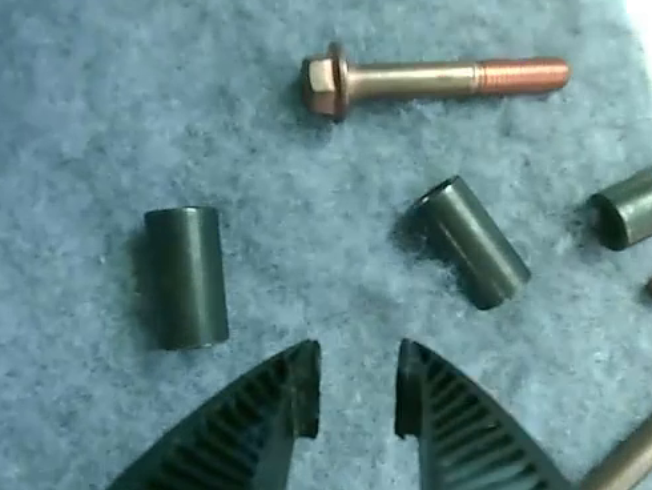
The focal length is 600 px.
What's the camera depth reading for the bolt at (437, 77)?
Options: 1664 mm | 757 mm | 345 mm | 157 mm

157 mm

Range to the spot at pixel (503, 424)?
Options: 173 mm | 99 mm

99 mm

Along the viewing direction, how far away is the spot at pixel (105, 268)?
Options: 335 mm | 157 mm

157 mm

